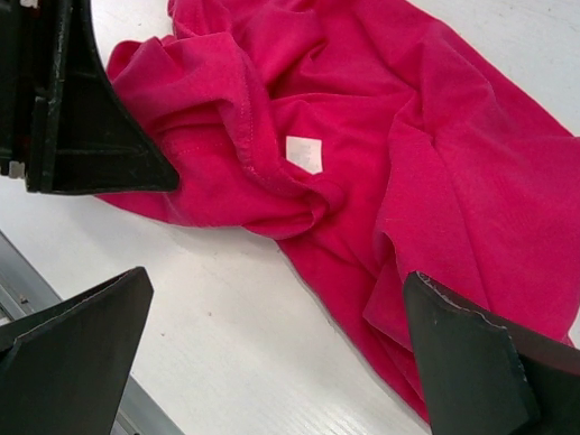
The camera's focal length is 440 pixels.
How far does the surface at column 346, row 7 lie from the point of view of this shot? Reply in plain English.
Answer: Approximately 0.346 m.
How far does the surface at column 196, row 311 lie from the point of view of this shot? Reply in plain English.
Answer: Approximately 0.311 m.
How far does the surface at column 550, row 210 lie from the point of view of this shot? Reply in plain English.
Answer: Approximately 0.233 m.
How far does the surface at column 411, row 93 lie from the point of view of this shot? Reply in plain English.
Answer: Approximately 0.302 m.
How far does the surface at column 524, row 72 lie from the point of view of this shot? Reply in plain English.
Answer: Approximately 0.304 m.
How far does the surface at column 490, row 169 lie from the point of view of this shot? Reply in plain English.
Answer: Approximately 0.252 m.
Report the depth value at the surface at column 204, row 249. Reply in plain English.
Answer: Around 0.326 m.
